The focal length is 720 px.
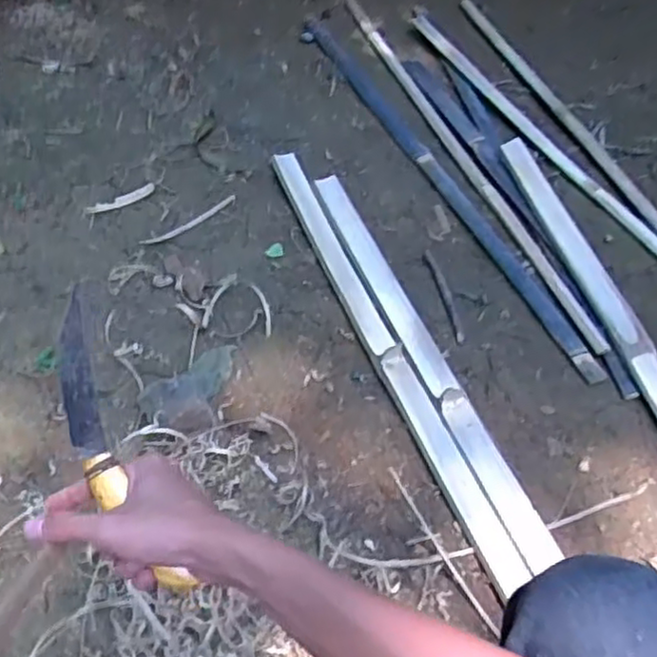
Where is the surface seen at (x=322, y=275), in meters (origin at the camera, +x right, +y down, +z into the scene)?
(-0.009, -0.077, 1.041)

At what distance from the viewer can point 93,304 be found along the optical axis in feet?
3.25

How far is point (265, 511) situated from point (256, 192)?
0.53m

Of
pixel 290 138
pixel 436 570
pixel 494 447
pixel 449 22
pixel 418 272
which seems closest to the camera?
pixel 436 570

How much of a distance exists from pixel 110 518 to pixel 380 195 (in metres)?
0.81

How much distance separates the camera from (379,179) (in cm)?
116.2

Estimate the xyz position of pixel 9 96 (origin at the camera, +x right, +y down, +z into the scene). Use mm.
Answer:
(-561, -408, 1262)

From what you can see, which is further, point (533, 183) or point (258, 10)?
point (258, 10)

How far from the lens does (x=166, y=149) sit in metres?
1.17

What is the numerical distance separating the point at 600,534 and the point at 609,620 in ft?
1.66

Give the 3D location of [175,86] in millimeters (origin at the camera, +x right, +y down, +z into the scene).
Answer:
(-274, -432, 1289)

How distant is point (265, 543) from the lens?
0.42m

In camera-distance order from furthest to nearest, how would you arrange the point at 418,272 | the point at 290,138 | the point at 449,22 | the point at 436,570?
1. the point at 449,22
2. the point at 290,138
3. the point at 418,272
4. the point at 436,570

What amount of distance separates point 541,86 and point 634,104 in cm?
16.3

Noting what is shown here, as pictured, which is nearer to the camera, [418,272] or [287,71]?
[418,272]

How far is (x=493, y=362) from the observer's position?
96.4cm

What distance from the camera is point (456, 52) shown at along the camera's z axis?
132.9 cm

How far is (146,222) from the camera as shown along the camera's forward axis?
108.4 centimetres

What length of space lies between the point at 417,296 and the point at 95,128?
627mm

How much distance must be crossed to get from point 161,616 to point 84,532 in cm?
33.3

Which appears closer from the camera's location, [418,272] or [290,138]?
[418,272]

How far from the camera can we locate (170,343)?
958 millimetres

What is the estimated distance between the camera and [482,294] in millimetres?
1033
